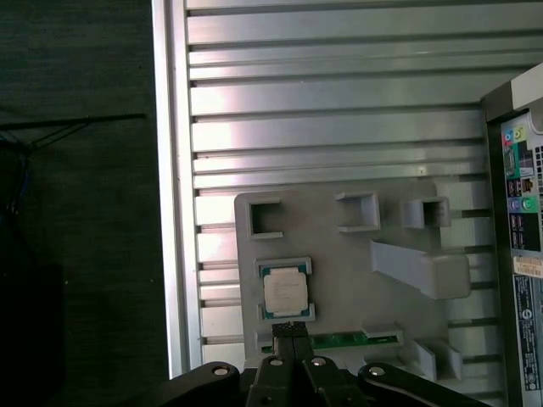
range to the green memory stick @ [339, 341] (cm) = 34.0
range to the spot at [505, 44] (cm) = 37.3
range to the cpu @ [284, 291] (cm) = 34.0
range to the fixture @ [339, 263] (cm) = 35.7
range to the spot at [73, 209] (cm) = 121.0
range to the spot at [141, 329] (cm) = 119.1
